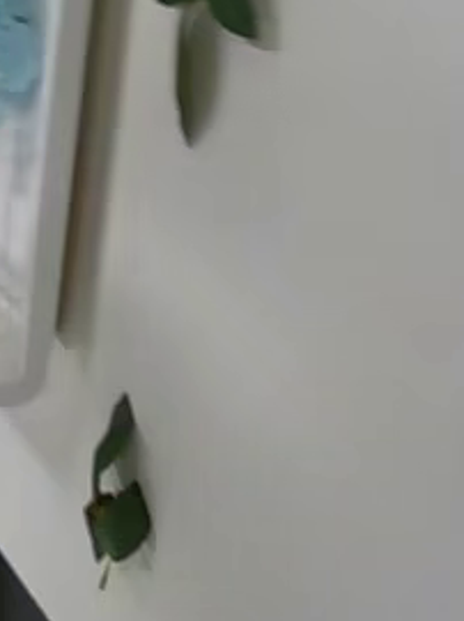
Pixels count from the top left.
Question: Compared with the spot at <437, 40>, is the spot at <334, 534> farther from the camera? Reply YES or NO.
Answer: YES

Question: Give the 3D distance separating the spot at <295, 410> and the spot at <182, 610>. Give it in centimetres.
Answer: Best guess: 16.6 centimetres.

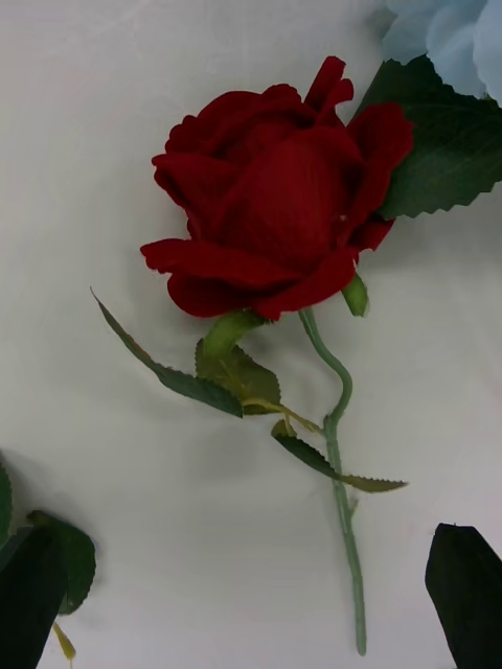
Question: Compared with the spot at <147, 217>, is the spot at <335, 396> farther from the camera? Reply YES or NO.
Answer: YES

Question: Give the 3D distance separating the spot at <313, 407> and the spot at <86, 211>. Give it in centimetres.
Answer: Best guess: 13.5 centimetres.

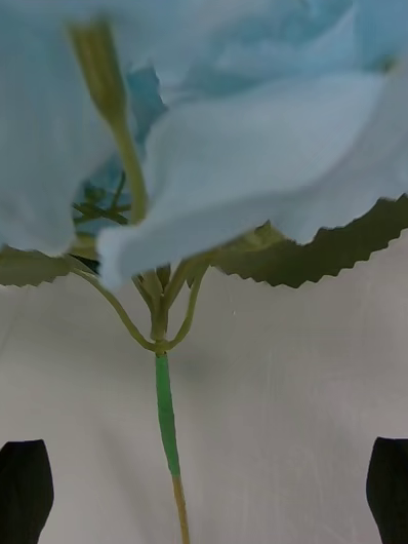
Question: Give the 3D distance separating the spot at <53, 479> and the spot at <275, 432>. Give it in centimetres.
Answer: Best guess: 9.9 centimetres.

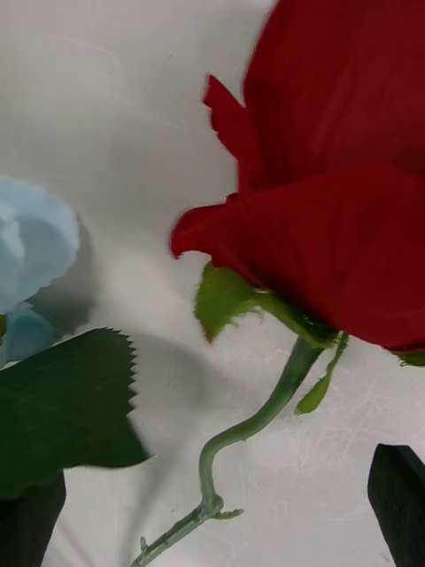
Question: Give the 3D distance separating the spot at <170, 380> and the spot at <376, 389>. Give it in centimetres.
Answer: Best guess: 7.5 centimetres.

